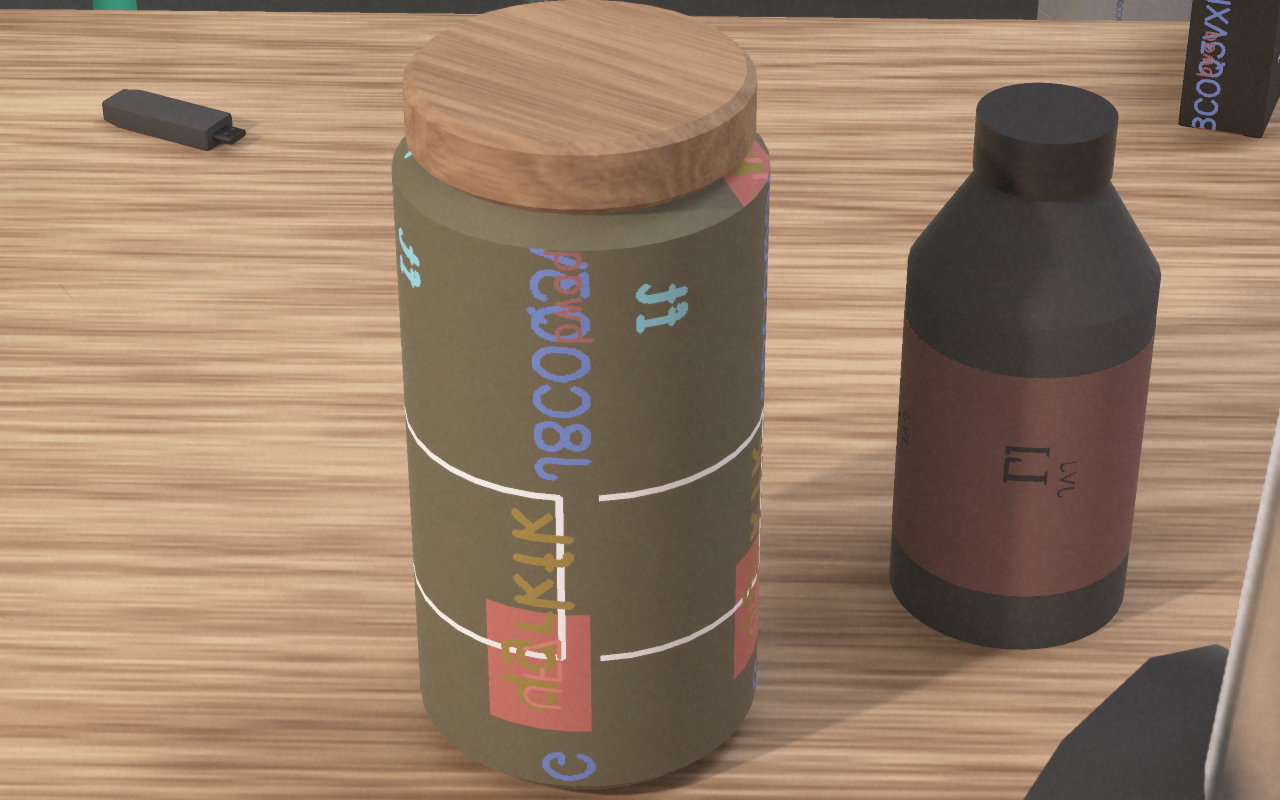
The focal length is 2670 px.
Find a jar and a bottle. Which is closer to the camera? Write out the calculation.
Jar: at (584, 385), depth ~ 50.6 cm
Bottle: at (1024, 382), depth ~ 57.0 cm
Compare the depths: 50.6 < 57.0
Answer: jar
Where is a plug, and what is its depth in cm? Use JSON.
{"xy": [170, 119], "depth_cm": 82.4}
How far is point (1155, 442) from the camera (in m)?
0.682
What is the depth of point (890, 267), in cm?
76.0
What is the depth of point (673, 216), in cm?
49.6
